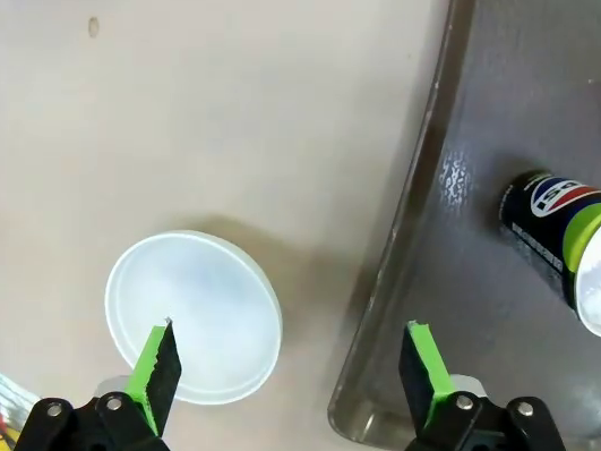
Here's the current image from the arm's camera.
In camera coordinates, the loose bowl at (194, 318) has a depth of 11.1 inches.
The point at (572, 348) has a depth from the camera of 9.6 inches.
The distance between the lens and the point at (393, 240) is 8.5 inches.
Taking the point at (19, 59) as the reference, the point at (5, 346) is farther away by 2.8 inches.
The actual distance between the point at (572, 348) and the loose bowl at (194, 318) is close to 10.9 inches.
